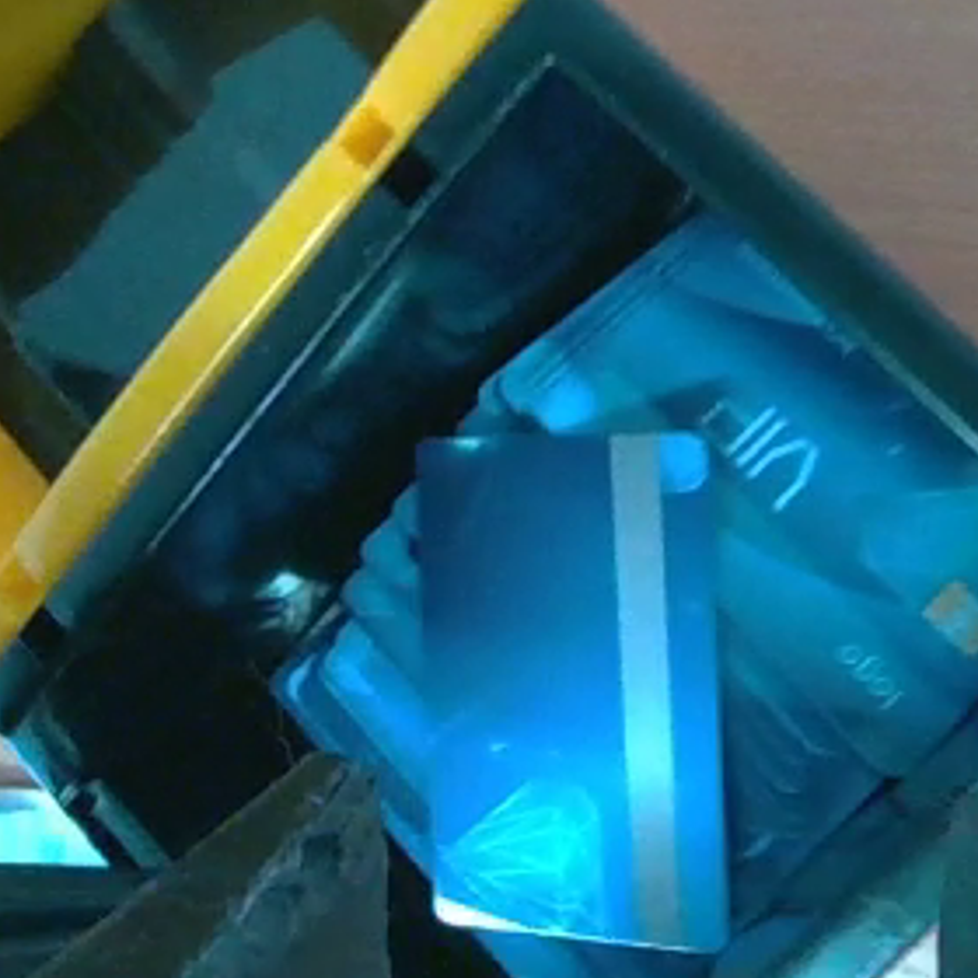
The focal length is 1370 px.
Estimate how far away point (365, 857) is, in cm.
8.9
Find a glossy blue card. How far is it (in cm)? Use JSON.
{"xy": [571, 682], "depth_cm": 23.1}
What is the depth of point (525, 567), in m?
0.23
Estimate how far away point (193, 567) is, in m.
0.21
